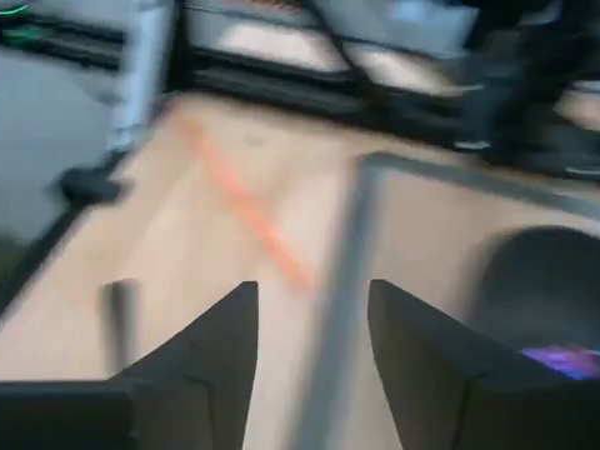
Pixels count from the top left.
**Question:** Quick check: fingertips to the bowl seen at column 564, row 294, along the approach axis, how far (m)?
**Answer:** 0.141 metres

**Question:** For the bowl seen at column 564, row 294, what's the left/right correction for the gripper (m)?
**Answer:** 0.181 metres right

